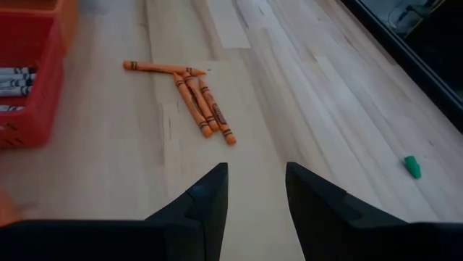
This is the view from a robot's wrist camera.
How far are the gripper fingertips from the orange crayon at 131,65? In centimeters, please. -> 22.0
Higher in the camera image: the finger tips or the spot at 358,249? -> the finger tips
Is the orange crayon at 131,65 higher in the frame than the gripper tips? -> yes
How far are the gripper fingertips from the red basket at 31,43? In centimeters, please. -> 25.0
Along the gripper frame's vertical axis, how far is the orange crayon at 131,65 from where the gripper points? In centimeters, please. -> 3.2 up
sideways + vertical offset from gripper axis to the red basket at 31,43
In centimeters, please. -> 20.0 left, 5.6 up
